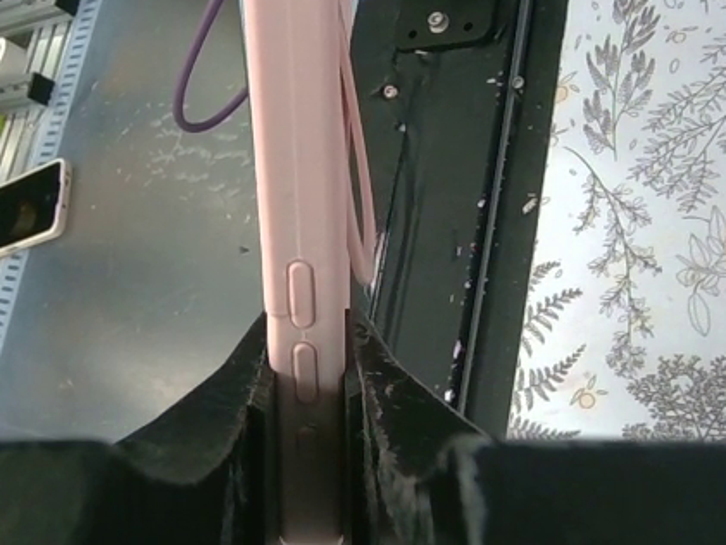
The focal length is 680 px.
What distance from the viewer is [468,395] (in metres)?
0.387

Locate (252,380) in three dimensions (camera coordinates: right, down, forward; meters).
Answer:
(-0.016, 0.016, 0.100)

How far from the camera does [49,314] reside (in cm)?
60.0

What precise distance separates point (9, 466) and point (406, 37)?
45.5 centimetres

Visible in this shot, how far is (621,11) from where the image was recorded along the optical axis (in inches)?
15.27

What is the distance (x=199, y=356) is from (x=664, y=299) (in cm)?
31.0

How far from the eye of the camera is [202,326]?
49.6 cm

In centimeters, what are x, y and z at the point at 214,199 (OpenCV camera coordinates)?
(-11.6, -5.7, 52.1)

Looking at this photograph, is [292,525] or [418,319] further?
[418,319]

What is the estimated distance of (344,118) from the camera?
0.100m

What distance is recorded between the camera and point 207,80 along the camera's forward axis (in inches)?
22.09

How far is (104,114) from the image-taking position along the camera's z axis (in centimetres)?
62.9

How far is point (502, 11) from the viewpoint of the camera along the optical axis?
1.392 ft

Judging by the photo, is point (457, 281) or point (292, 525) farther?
point (457, 281)

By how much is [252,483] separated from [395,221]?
0.365 metres

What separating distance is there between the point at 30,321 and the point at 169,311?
0.615 ft

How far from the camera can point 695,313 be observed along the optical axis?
33.5cm

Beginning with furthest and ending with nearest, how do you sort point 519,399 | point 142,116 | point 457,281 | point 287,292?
point 142,116 → point 457,281 → point 519,399 → point 287,292

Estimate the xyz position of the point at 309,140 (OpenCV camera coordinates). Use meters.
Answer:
(-0.007, -0.018, 0.089)

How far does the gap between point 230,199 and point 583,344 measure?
0.281 metres

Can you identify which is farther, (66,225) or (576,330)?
(66,225)

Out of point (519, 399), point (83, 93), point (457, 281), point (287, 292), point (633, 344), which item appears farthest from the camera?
point (83, 93)

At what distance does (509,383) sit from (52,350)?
41.1cm
